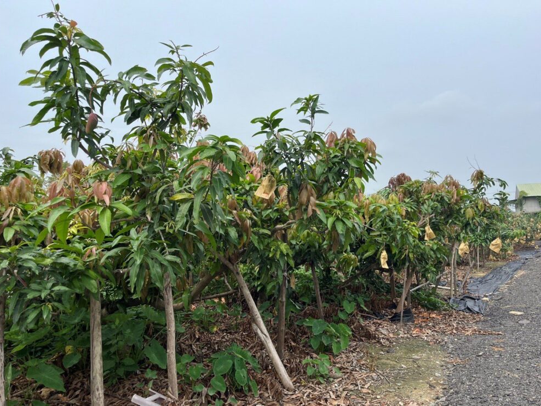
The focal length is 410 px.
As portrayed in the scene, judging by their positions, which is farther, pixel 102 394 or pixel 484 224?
pixel 484 224

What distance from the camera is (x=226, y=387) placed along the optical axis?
9.49 feet

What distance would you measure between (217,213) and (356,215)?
1202 millimetres

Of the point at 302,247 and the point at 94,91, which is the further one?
the point at 302,247

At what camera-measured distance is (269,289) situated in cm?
349

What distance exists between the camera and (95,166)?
3719mm

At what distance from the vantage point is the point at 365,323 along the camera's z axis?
5155mm

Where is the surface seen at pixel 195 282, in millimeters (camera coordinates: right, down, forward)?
(-876, 924, 4761)

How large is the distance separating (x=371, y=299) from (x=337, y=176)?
3371 mm

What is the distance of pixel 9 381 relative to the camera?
7.41 ft

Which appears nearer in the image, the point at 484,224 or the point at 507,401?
the point at 507,401

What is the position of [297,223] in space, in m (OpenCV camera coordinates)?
(0.19, 0.14, 2.86)

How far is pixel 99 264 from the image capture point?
80.0 inches

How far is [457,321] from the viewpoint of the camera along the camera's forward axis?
556 cm

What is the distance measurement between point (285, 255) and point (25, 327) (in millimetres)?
1737

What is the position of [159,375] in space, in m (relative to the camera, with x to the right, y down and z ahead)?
(-0.83, 1.28, 3.04)

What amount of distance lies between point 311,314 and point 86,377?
2.52 metres

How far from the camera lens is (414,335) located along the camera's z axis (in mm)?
4895

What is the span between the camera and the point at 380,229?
4.68m

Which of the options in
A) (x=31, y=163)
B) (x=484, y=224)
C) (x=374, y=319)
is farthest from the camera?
(x=484, y=224)

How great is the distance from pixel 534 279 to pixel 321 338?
7.56 metres

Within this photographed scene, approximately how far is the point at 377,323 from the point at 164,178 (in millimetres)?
3935

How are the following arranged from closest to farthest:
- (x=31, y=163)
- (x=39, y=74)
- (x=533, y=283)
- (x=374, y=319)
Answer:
1. (x=39, y=74)
2. (x=31, y=163)
3. (x=374, y=319)
4. (x=533, y=283)
